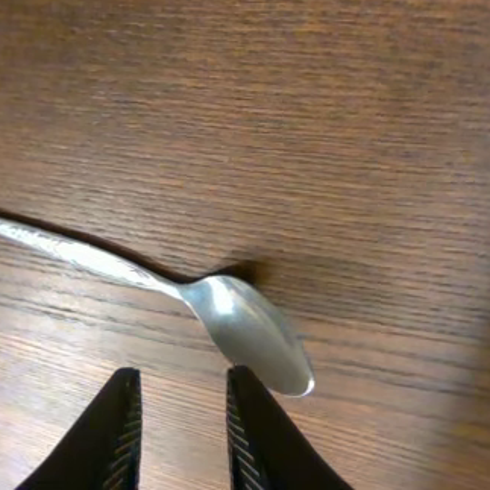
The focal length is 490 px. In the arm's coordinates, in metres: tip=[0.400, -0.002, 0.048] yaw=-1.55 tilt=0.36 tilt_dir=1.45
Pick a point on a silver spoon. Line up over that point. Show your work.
Silver spoon: pixel (245, 323)
Going straight down, the gripper lands at: (251, 266)
Error right in the image ≈ 0.001 m
Error up in the image ≈ -0.016 m
Image right, in the arm's axes = (cos(yaw), sin(yaw)) = (cos(-1.55), sin(-1.55)) = (0.021, -1.000)
Image up, in the arm's axes = (-sin(yaw), cos(yaw)) = (1.000, 0.021)
Move = error right · image right + error up · image up = 0.001 · (0.021, -1.000) + (-0.016) · (1.000, 0.021) = (-0.016, -0.001) m
Goal = tip + move = (0.400, -0.002) + (-0.016, -0.001) = (0.384, -0.003) m
Distance to move = √((-0.016)² + (-0.001)²) = 0.016 m
Lined up to begin with (within 0.02 m)? 0.016 < 0.02, so yes
